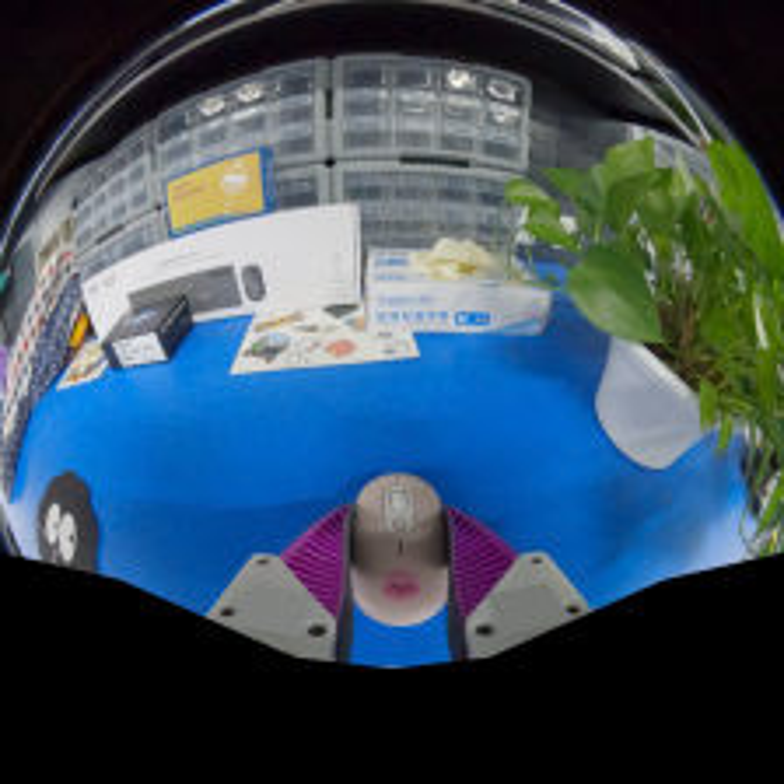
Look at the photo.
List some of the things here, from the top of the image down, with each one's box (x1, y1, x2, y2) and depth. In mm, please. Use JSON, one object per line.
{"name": "yellow and blue box", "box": [164, 147, 276, 238], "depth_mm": 271}
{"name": "clear plastic drawer cabinet", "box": [332, 161, 522, 256], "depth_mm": 379}
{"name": "clear plastic drawer cabinet", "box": [276, 164, 329, 210], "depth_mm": 339}
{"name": "white keyboard box", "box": [84, 203, 360, 340], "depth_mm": 355}
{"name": "small black box", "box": [102, 298, 192, 368], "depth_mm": 296}
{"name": "sticker sheet", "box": [231, 304, 420, 374], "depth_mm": 353}

